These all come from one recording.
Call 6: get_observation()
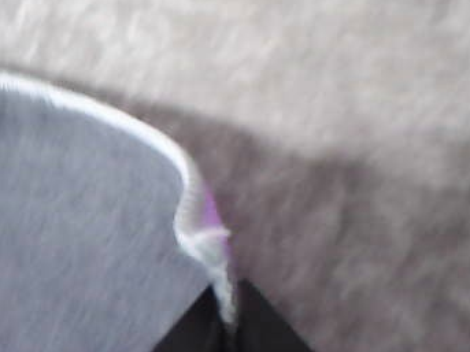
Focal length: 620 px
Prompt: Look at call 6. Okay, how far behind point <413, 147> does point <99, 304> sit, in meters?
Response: 0.055 m

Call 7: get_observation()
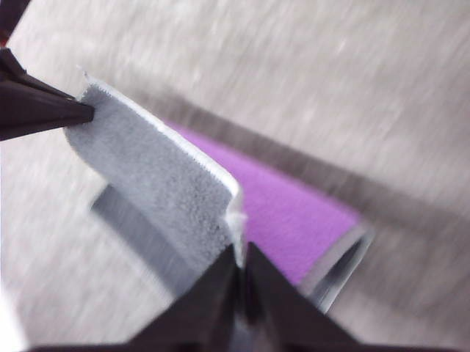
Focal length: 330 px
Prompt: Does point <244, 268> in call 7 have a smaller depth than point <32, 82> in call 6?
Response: yes

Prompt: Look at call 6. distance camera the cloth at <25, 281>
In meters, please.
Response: 0.204 m

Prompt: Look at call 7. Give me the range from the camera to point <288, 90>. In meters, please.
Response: 0.231 m

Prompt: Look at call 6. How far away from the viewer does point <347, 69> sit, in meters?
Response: 0.136 m

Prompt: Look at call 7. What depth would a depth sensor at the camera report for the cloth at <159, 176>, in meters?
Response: 0.193 m

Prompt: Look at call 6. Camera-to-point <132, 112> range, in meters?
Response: 0.184 m

